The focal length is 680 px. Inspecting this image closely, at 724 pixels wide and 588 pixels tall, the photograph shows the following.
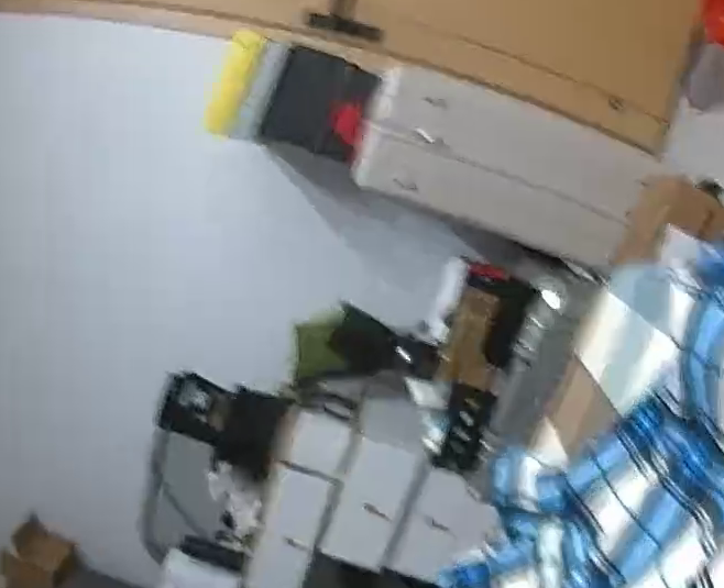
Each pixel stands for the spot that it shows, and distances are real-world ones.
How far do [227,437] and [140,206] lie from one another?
0.811 m

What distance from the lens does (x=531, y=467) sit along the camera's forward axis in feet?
1.525

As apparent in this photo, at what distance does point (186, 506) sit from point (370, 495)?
763 mm

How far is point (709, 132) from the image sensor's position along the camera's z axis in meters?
1.516

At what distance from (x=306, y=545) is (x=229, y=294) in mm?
797

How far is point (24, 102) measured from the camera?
199.9 cm

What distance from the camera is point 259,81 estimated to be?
1.548m

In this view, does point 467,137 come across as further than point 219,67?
No

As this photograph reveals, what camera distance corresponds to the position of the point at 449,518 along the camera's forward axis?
62.85 inches

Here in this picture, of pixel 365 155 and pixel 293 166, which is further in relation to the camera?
pixel 293 166

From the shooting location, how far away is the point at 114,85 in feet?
6.454

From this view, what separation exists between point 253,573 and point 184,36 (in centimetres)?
157.9

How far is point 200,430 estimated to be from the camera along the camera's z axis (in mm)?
1665

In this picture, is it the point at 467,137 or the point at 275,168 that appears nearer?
the point at 467,137

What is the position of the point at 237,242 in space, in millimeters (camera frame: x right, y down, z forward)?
(-366, -162, 2010)

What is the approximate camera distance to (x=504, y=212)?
1.425m

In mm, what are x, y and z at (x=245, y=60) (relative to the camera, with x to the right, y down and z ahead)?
(-264, -567, 1540)

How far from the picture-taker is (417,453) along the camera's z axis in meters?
1.592

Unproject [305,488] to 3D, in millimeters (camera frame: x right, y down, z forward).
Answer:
(-141, 480, 1630)

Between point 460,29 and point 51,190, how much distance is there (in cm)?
133.4

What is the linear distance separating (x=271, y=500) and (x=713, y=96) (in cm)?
154.7
